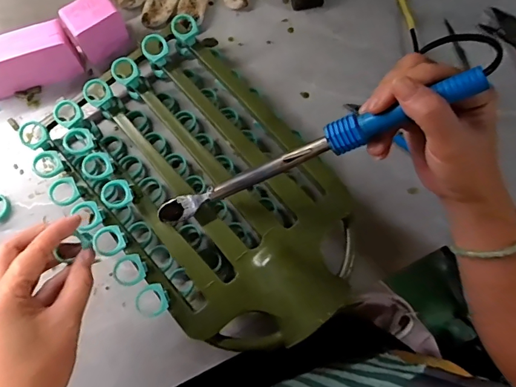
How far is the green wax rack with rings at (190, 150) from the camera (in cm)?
42.7
